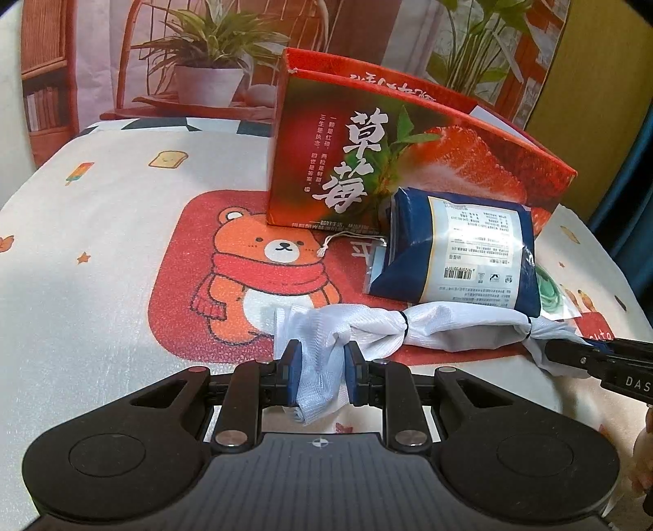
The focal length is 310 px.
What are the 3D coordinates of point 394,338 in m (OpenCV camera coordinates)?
(0.041, 0.038, 0.159)

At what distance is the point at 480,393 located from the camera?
75mm

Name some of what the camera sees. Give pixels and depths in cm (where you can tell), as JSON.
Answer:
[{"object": "strawberry box", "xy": [408, 163], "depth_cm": 20.3}, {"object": "navy plastic-wrapped pack", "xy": [457, 249], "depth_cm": 18.9}, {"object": "white mesh cloth roll", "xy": [408, 327]}]

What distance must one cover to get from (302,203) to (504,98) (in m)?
0.58

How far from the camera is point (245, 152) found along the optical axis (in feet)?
1.06

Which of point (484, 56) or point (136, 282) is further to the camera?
point (484, 56)

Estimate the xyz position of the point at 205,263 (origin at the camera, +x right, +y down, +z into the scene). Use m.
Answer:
(-0.079, -0.004, 0.198)

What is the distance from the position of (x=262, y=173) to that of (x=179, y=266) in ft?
0.48

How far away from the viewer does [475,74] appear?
17.80 inches

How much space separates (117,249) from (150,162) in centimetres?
14.0

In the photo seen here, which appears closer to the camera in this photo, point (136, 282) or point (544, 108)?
point (136, 282)

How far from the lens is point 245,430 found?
6.0cm

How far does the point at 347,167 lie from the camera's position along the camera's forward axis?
0.667ft

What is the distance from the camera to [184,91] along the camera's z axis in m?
0.46

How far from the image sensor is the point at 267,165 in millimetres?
294

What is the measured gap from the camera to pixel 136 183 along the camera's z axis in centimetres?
24.7

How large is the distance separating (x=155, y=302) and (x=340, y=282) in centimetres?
12.5

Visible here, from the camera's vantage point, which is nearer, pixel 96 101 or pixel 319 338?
pixel 319 338
